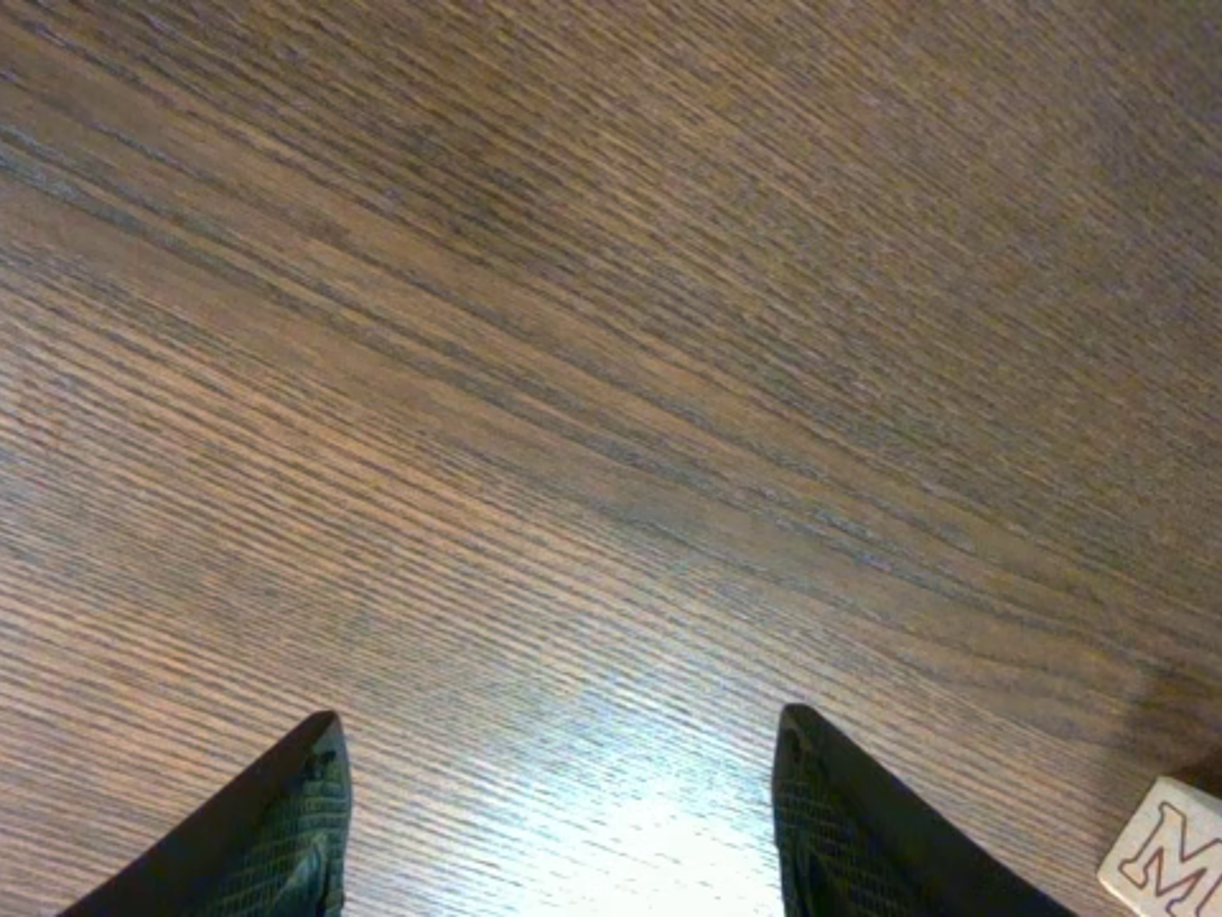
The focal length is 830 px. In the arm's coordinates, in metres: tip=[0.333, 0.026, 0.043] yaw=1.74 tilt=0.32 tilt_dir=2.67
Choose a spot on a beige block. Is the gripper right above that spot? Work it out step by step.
Beige block: pixel (1195, 864)
Spot straight below the gripper: (502, 589)
Offset right in the image: about 0.149 m
Offset up in the image: about -0.069 m
Image right, in the arm's axes = (cos(yaw), sin(yaw)) = (cos(1.74), sin(1.74)) = (-0.168, 0.986)
Image up, in the arm's axes = (-sin(yaw), cos(yaw)) = (-0.986, -0.168)
Move = offset right * image right + offset up * image up = 0.149 * (-0.168, 0.986) + (-0.069) * (-0.986, -0.168) = (0.043, 0.159) m
Goal = tip + move = (0.333, 0.026) + (0.043, 0.159) = (0.376, 0.185) m
Length of the move = sqrt(0.043^2 + 0.159^2) = 0.165 m
Lined up (within 0.02 m)? 0.165 >= 0.02, so no
